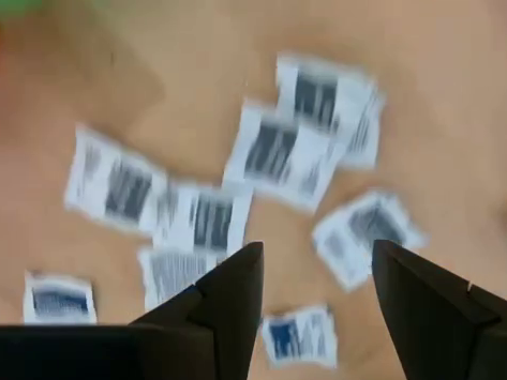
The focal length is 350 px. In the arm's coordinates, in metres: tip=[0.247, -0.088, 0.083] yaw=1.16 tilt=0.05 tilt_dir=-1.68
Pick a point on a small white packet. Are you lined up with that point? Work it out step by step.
Small white packet: at (373, 218)
Spot straight below the gripper: (312, 172)
Offset right in the picture: about 0.035 m
Offset up in the picture: about -0.027 m
Picture right, in the arm's axes = (cos(yaw), sin(yaw)) = (cos(1.16), sin(1.16)) = (0.399, 0.917)
Picture up, in the arm's axes = (-sin(yaw), cos(yaw)) = (-0.917, 0.399)
Move = offset right * picture right + offset up * picture up = 0.035 * (0.399, 0.917) + (-0.027) * (-0.917, 0.399) = (0.039, 0.021) m
Target = tip + move = (0.247, -0.088) + (0.039, 0.021) = (0.286, -0.067) m
Length of the move = sqrt(0.039^2 + 0.021^2) = 0.044 m
Lined up (within 0.02 m)? 0.044 >= 0.02, so no
